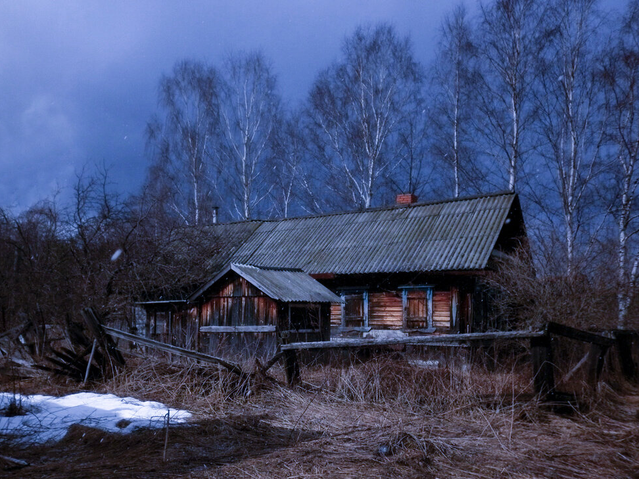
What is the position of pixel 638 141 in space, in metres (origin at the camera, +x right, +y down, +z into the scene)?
(9.93, -3.05, 17.26)

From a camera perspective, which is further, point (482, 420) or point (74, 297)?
point (74, 297)

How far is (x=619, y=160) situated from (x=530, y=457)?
16242 mm

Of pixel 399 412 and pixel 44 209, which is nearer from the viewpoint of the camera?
pixel 399 412

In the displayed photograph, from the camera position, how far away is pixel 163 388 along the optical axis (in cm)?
762

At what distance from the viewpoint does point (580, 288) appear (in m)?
10.5

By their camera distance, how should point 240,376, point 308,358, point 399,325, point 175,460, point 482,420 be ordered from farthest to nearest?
1. point 399,325
2. point 308,358
3. point 240,376
4. point 482,420
5. point 175,460

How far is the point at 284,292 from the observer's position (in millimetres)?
12929

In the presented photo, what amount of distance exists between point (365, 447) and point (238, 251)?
15.6 m

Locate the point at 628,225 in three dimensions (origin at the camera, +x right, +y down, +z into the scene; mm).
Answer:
(9756, -456, 17498)

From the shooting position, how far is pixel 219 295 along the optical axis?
45.8 feet

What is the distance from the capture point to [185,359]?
26.2ft

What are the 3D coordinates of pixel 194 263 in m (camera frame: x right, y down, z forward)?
(-3.90, 0.76, 17.49)

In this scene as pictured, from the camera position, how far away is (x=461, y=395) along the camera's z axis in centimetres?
653

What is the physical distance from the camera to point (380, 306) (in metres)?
15.9

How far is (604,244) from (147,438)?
14.7 m

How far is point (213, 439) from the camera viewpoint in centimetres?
579

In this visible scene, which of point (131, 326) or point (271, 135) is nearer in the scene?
point (131, 326)

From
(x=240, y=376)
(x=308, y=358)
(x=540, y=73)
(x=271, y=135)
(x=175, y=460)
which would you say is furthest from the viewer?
(x=271, y=135)

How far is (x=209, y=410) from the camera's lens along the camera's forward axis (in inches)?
270

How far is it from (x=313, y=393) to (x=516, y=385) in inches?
100

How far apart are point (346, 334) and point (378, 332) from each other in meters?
1.07

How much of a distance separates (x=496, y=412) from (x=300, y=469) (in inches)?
101
